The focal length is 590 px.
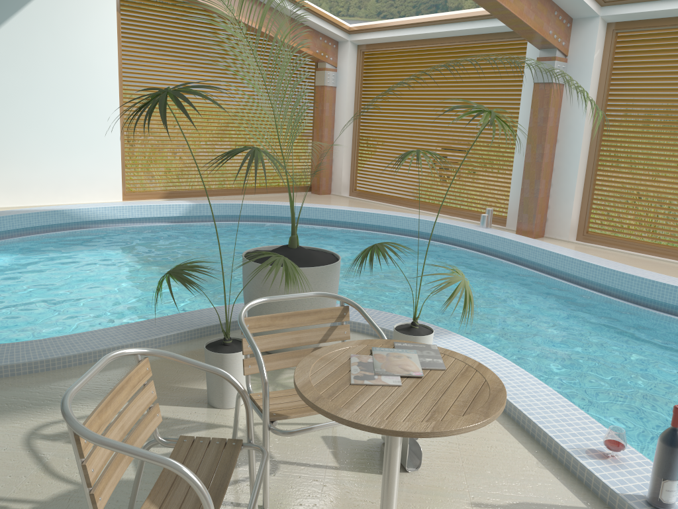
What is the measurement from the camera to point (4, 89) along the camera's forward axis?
8.45 metres

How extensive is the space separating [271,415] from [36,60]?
27.2 ft

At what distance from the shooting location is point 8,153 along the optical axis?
865 cm

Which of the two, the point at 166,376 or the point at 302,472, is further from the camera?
the point at 166,376

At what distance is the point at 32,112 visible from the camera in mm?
8740

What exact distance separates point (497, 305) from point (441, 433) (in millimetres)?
4723

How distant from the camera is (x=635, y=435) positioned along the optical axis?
3.63 m

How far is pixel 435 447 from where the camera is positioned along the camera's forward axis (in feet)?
9.50

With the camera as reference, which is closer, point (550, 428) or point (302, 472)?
point (302, 472)

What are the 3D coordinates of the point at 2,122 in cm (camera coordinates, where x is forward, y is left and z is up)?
(852, 489, 192)

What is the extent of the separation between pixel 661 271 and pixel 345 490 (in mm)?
5864

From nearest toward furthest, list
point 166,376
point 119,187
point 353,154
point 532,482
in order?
point 532,482 < point 166,376 < point 119,187 < point 353,154

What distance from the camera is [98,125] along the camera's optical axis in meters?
9.40

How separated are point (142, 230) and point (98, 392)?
6085mm

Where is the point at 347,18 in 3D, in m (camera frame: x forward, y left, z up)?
(16.35, -0.25, 6.57)

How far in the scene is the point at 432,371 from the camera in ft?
6.66

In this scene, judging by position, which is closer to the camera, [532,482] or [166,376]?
[532,482]

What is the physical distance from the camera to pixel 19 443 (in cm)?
275

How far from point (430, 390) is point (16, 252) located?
6.92m

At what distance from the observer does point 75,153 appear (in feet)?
30.4

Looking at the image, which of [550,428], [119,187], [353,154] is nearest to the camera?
[550,428]

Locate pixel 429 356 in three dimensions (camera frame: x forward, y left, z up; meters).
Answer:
(2.14, -0.33, -0.37)

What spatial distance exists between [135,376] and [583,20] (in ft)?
26.3
